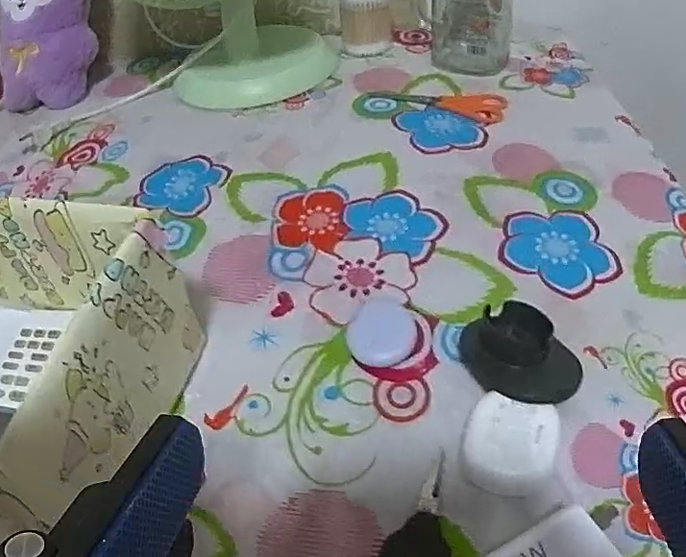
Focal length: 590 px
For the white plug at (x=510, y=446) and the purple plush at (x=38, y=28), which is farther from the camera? The purple plush
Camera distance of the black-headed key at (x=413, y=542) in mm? 237 millimetres
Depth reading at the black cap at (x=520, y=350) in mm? 280 millimetres
